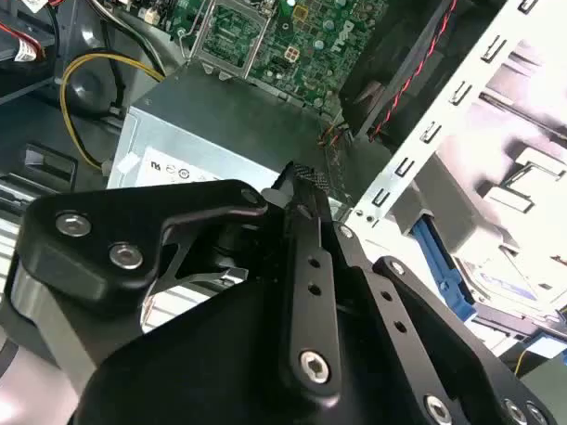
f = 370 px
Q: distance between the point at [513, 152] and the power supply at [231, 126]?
291 mm

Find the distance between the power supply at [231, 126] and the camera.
239 mm

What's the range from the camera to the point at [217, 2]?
286 mm

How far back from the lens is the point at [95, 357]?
61 mm

